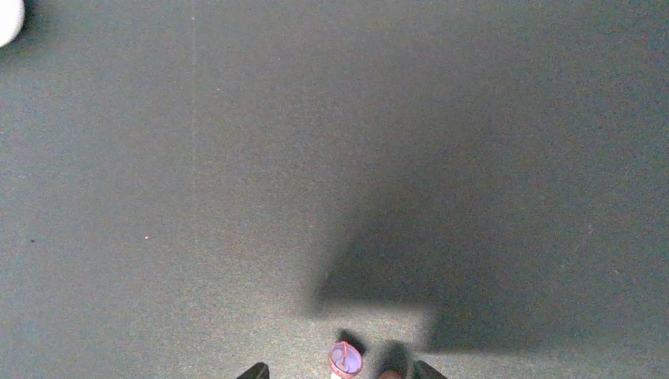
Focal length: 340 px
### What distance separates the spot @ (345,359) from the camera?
12.3 centimeters

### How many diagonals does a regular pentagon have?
A regular pentagon has five diagonals.

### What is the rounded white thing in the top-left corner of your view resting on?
A dark grey surface

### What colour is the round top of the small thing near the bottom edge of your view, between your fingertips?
Purple, with a reddish-pink rim

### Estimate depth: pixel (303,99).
13.1 centimeters

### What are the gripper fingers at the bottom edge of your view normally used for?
They are used for grasping and holding objects.

